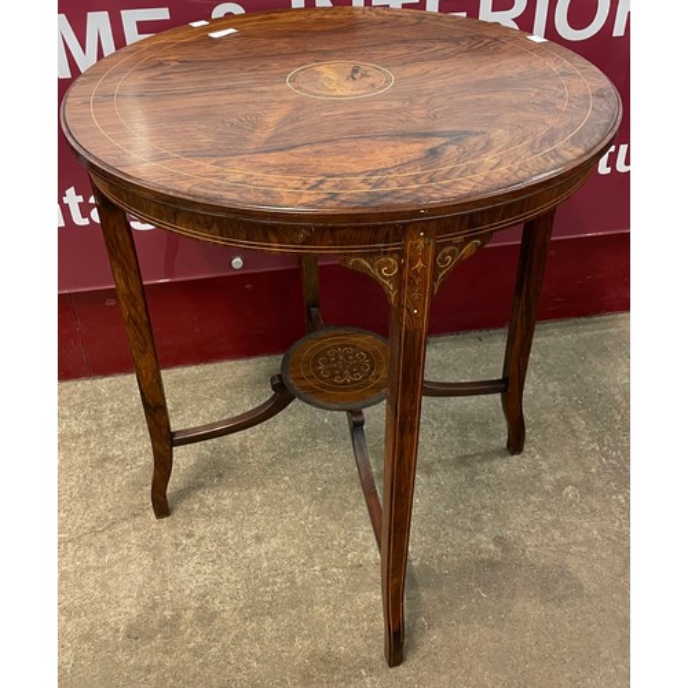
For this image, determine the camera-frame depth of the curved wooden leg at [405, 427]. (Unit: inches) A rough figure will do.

58 in

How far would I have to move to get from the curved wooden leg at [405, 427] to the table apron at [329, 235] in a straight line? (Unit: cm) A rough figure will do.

30 cm

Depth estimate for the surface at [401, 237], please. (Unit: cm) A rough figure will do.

133 cm

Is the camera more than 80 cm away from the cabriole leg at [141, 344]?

yes

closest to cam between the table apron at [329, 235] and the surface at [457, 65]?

the table apron at [329, 235]

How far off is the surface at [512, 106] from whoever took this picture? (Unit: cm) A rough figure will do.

152 cm

